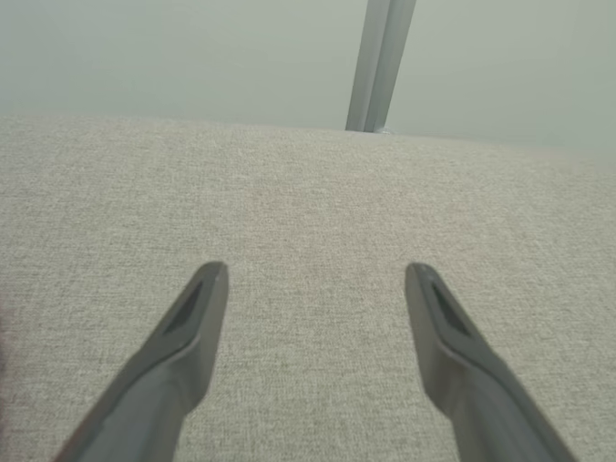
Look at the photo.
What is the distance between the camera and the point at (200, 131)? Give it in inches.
12.6 inches
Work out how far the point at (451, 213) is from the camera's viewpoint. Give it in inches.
10.8 inches
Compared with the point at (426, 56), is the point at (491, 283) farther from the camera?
nope
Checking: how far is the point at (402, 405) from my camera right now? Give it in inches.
6.5 inches
